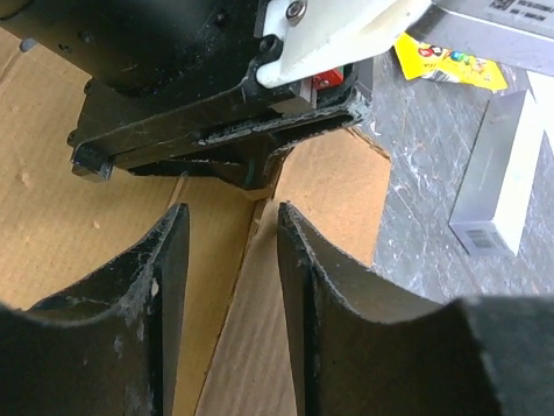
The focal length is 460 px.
<question>From where this photo was taken, how far away is the box at (488, 218)?
a) 17.0 cm b) 35.4 cm</question>
<answer>b</answer>
<question>Give the 3D distance separating the box at (488, 218) and the yellow candy packet at (423, 61).
a) 6.2 cm b) 28.4 cm c) 2.9 cm d) 13.3 cm</question>
<answer>d</answer>
<question>what is distance of the yellow candy packet at (423, 61) to the camera
a) 50.5 cm b) 34.7 cm</question>
<answer>b</answer>
<question>How wide does the box at (488, 218) measure?
a) 1.4 cm b) 11.0 cm c) 2.7 cm d) 5.5 cm</question>
<answer>d</answer>
